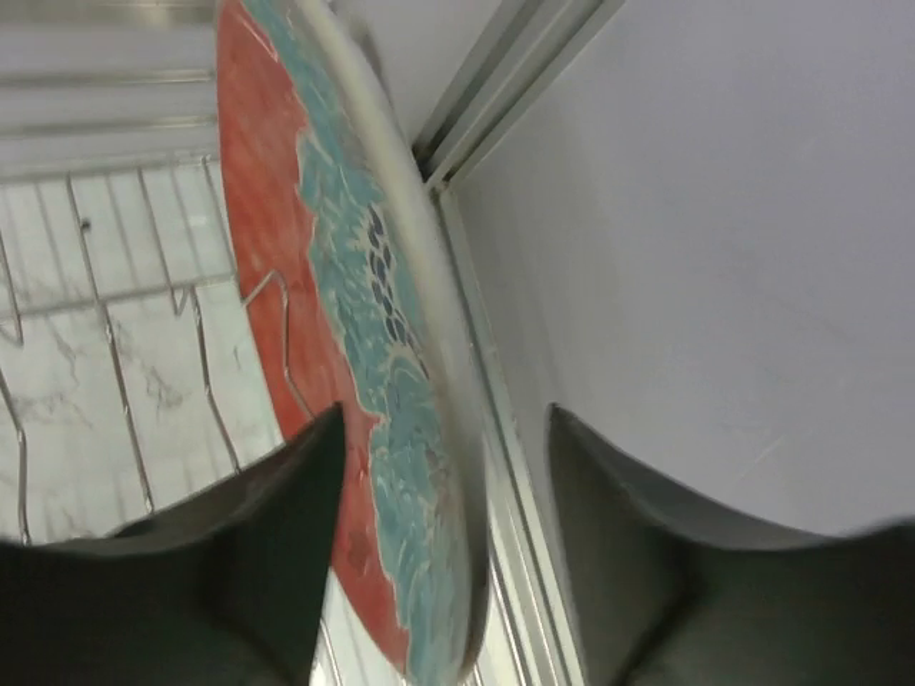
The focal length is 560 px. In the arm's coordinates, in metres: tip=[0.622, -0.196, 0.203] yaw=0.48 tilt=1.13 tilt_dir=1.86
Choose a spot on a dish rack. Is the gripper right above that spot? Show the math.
Dish rack: at (129, 329)
Going straight down, the gripper lands at: (332, 449)
Error right in the image ≈ -0.105 m
Error up in the image ≈ 0.058 m
Image right, in the arm's axes = (cos(yaw), sin(yaw)) = (cos(0.48), sin(0.48)) = (0.887, 0.462)
Image up, in the arm's axes = (-sin(yaw), cos(yaw)) = (-0.462, 0.887)
Move = error right × image right + error up × image up = -0.105 × (0.887, 0.462) + 0.058 × (-0.462, 0.887) = (-0.120, 0.003) m
Target = tip + move = (0.622, -0.196) + (-0.120, 0.003) = (0.502, -0.193) m
Distance to move = √((-0.120)² + 0.003²) = 0.120 m
Lined up (within 0.02 m)? 0.120 ≥ 0.02, so no
